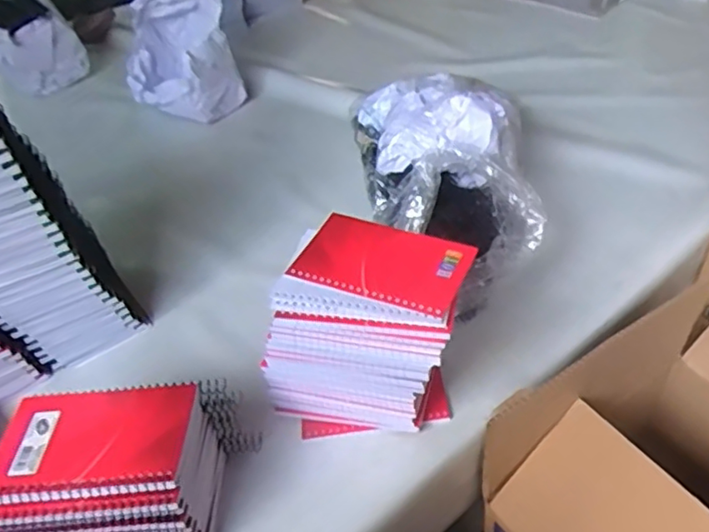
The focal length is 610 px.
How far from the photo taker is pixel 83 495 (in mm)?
416

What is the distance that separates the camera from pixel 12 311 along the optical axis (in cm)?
55.7

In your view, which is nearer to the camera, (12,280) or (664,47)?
(12,280)

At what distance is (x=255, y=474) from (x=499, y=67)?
30.65 inches

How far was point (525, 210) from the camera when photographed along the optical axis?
1.885 ft

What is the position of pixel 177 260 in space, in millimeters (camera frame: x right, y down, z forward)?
(-203, -7, 730)

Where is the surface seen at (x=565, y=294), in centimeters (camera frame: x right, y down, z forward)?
(22.3, 3.0, 62.5)

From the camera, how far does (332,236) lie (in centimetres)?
49.8

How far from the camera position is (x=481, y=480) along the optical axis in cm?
57.3

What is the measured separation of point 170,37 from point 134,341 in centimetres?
59.0

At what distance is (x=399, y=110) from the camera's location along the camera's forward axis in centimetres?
70.4

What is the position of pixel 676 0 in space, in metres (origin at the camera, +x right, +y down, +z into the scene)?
(0.621, -0.513, 1.128)

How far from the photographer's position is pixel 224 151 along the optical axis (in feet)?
2.883

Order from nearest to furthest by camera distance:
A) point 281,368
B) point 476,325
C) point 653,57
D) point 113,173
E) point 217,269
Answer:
point 281,368, point 476,325, point 217,269, point 113,173, point 653,57

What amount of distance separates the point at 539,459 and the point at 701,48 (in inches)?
32.71

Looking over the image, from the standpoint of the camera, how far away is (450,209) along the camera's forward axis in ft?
2.099

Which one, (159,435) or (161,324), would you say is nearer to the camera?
(159,435)

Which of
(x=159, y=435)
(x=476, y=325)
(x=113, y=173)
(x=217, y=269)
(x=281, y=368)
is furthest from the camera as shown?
(x=113, y=173)

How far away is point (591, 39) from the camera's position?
3.640 feet

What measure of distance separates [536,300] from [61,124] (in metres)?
0.817

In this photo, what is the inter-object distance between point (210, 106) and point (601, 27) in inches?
29.11

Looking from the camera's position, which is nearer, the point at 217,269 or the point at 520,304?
the point at 520,304

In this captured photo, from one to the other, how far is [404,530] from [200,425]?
7.78 inches
